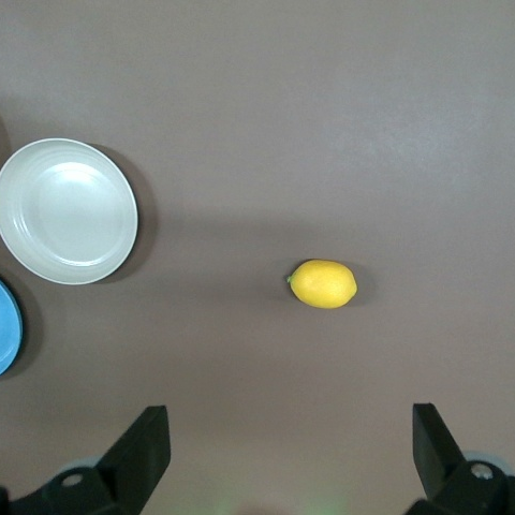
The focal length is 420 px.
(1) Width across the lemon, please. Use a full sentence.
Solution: The physical width of the lemon comes out to 7.6 centimeters.
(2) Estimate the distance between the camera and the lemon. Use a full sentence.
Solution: The distance between the camera and the lemon comes out to 52.9 centimeters.
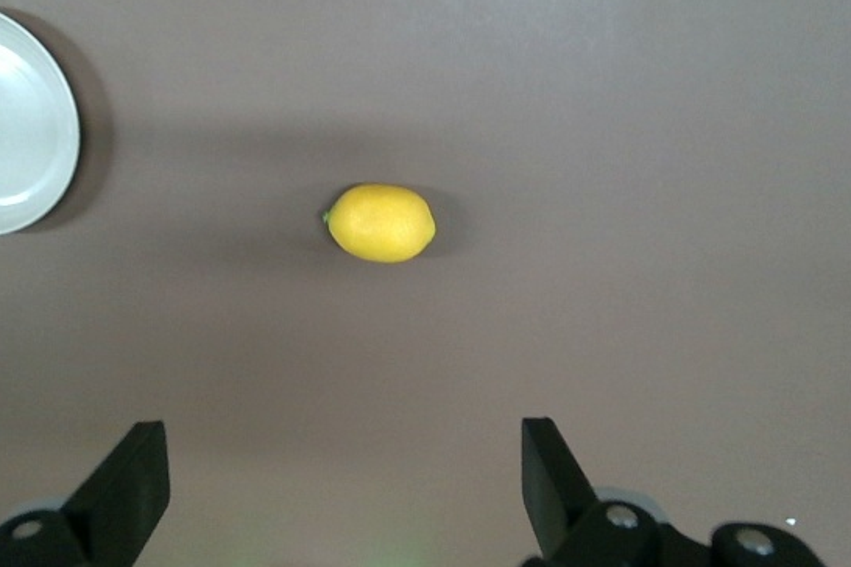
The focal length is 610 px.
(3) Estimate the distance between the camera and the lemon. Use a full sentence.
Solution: The distance between the camera and the lemon comes out to 47.3 centimeters.
